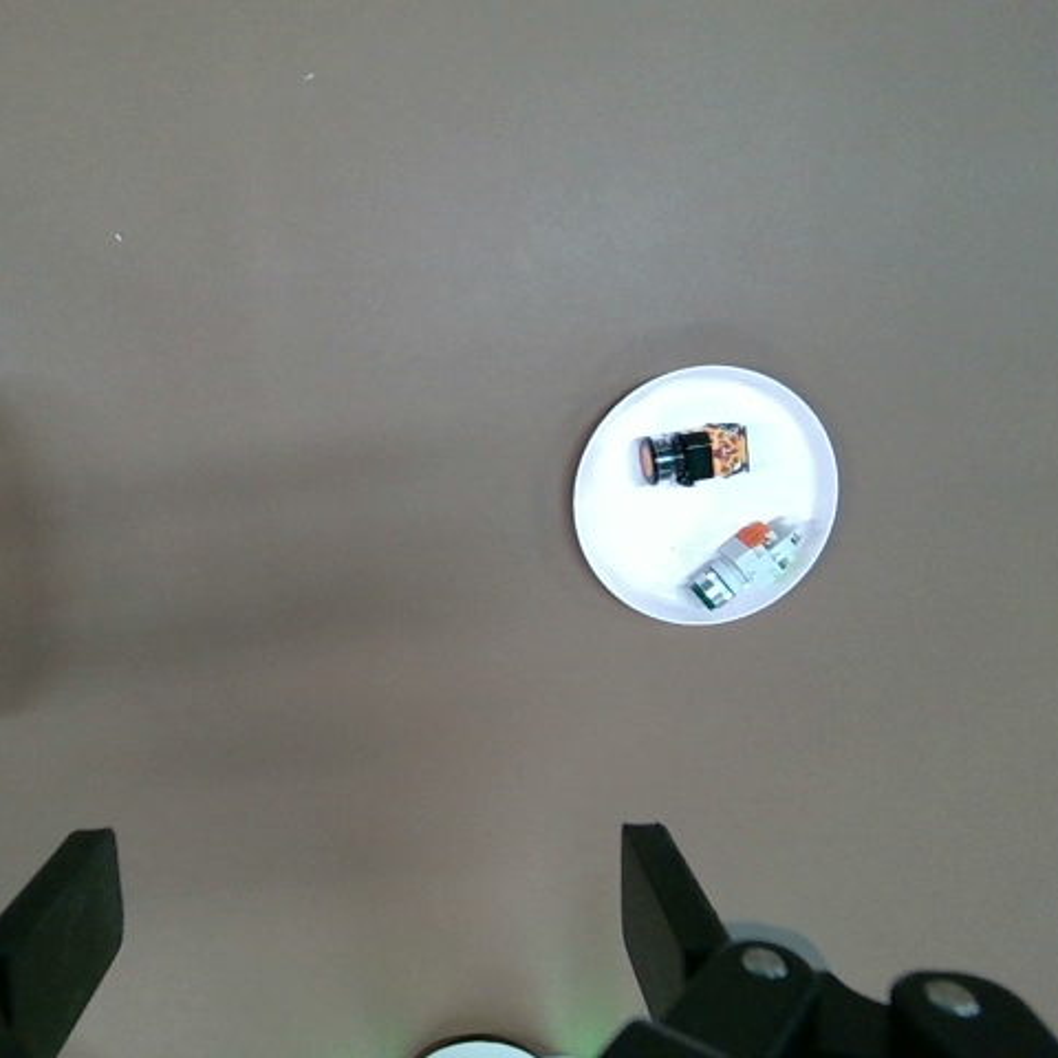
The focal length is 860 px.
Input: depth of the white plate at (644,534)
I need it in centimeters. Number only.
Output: 61.4
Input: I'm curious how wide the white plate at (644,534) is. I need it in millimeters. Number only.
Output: 186
